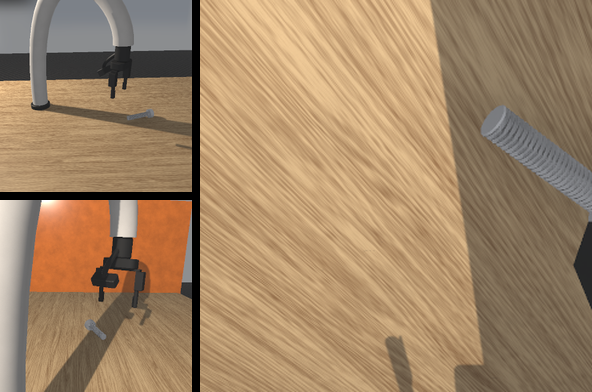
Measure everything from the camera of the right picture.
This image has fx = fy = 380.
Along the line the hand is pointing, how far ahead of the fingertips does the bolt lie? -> 112 millimetres
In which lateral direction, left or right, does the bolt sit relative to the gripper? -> right
